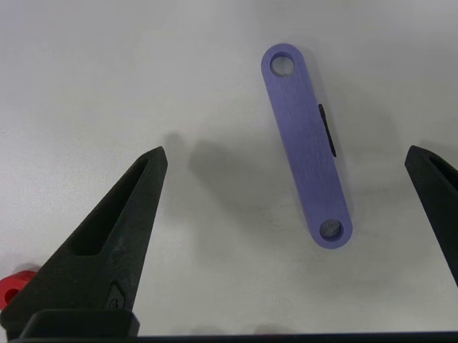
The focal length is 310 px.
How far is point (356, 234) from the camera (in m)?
0.137
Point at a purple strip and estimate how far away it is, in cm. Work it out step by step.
Location: (288, 88)
Edges: (276, 44), (337, 247)
Size in pixels = √((337 - 276)² + (247 - 44)²) = 212 px
Physical size ≈ 8.8 cm
Distance from the camera = focal length · physical size / size in pixels = 310 · 8.8 / 212 = 12.9 cm
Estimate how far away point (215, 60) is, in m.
0.135
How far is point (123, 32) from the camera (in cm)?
13.6
